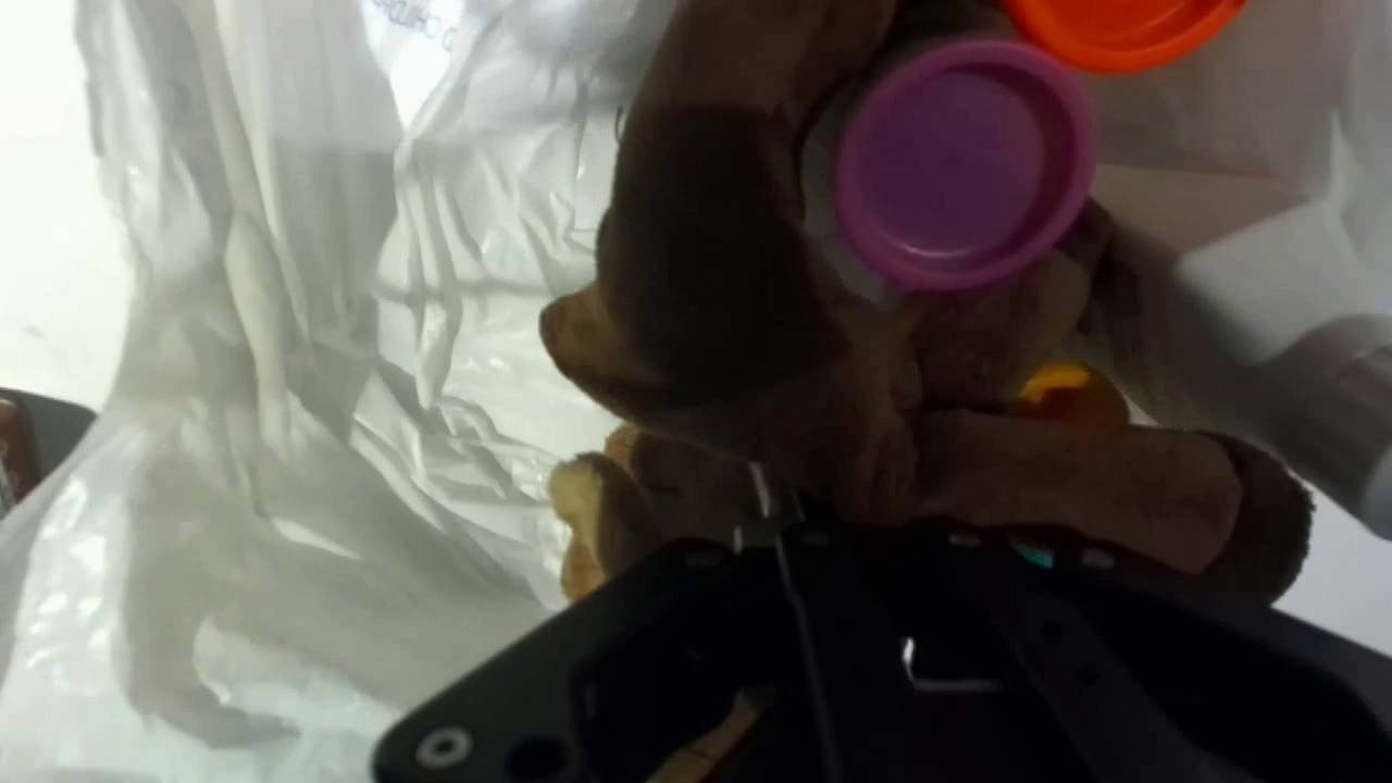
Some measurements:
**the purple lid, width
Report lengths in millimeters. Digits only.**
51

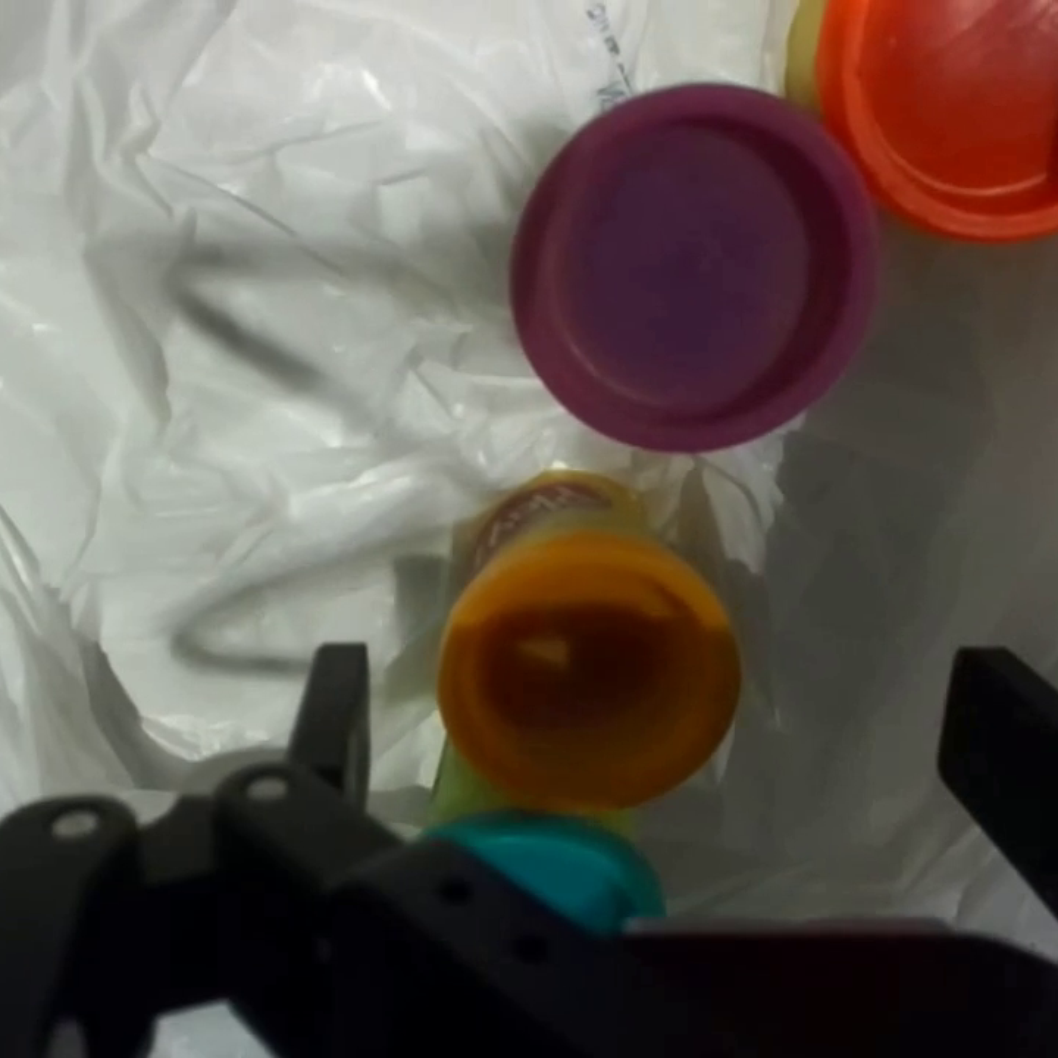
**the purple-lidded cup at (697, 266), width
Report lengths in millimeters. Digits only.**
50

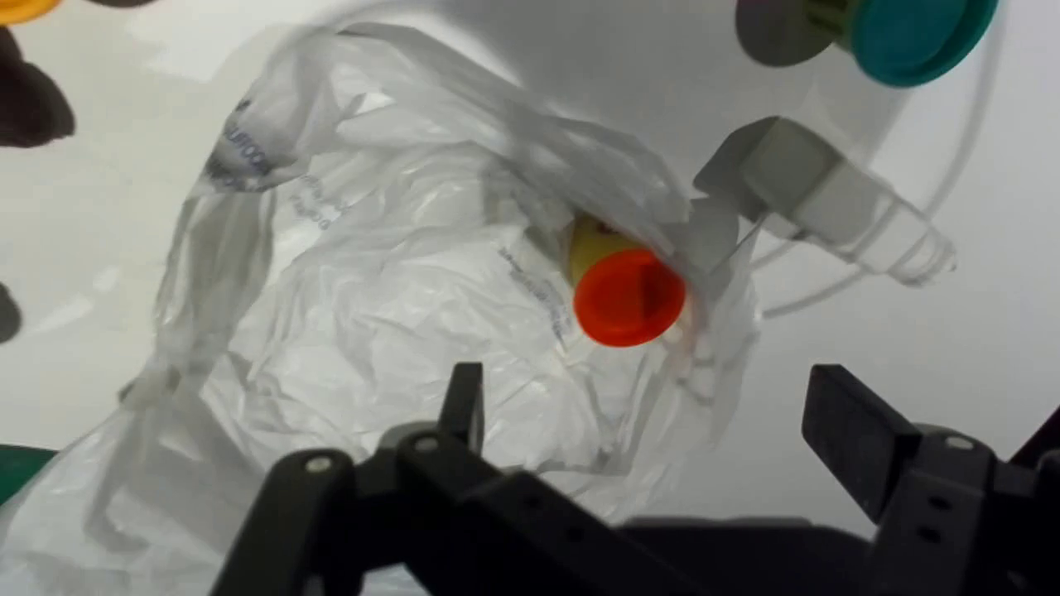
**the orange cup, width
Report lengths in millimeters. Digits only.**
55

